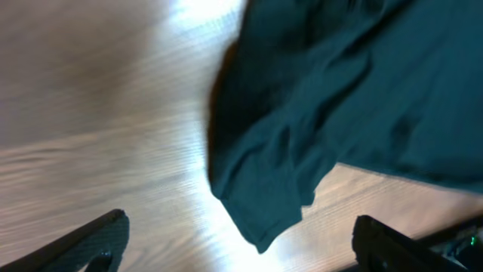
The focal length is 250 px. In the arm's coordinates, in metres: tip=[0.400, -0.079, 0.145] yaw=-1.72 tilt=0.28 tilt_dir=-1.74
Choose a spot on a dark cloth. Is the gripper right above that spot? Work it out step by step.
Dark cloth: pixel (351, 90)
Where the gripper would land: (196, 101)
Gap right in the picture ≈ 0.166 m
Gap up in the picture ≈ 0.000 m
Picture right, in the arm's axes = (cos(yaw), sin(yaw)) = (cos(-1.72), sin(-1.72)) = (-0.149, -0.989)
Picture up, in the arm's axes = (-sin(yaw), cos(yaw)) = (0.989, -0.149)
Move = gap right × picture right + gap up × picture up = 0.166 × (-0.149, -0.989) + 0.000 × (0.989, -0.149) = (-0.025, -0.164) m
New position = tip + move = (0.400, -0.079) + (-0.025, -0.164) = (0.375, -0.243) m
Length of the move = √((-0.025)² + (-0.164)²) = 0.166 m
Lined up (within 0.02 m)? 0.166 ≥ 0.02, so no
